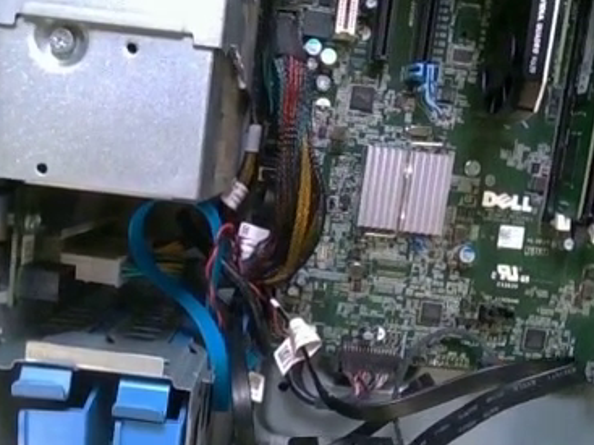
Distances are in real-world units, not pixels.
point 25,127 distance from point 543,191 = 25.2 centimeters
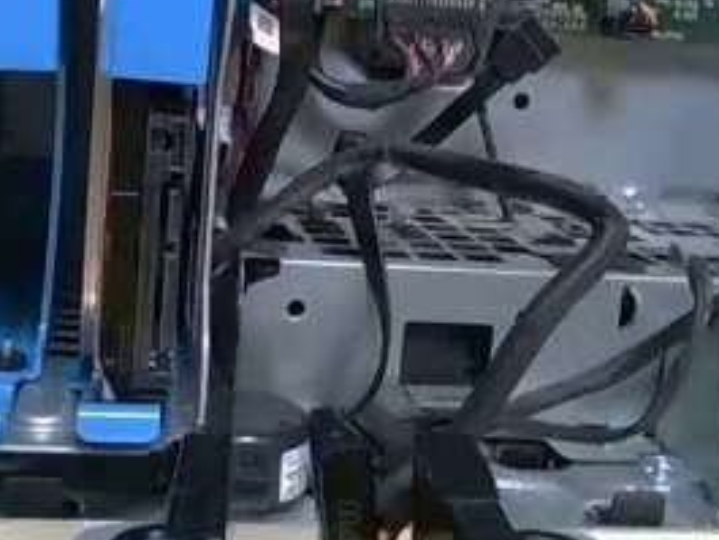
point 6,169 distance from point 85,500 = 15.7 centimeters
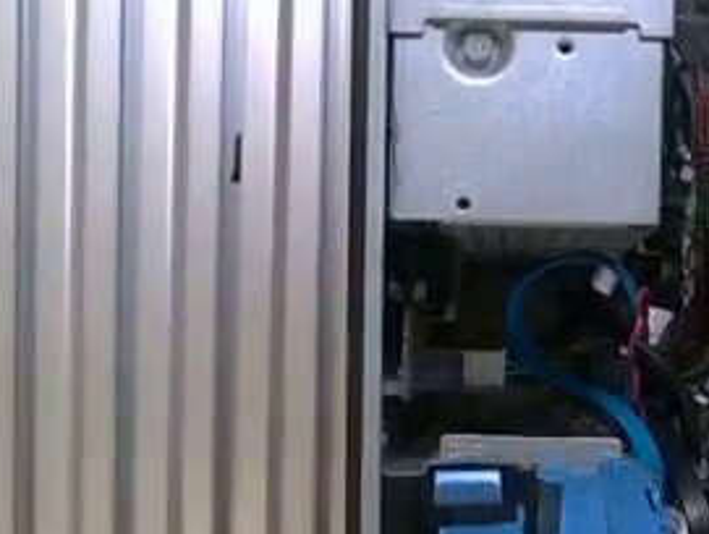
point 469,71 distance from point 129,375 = 22.8 centimeters
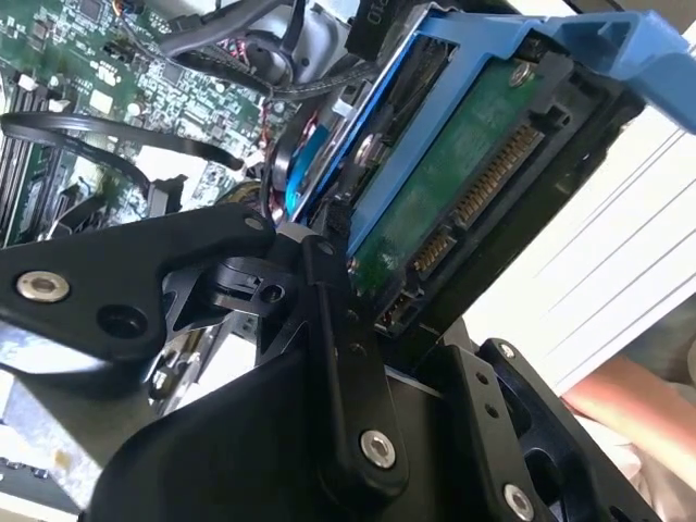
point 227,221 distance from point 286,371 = 4.1 centimeters
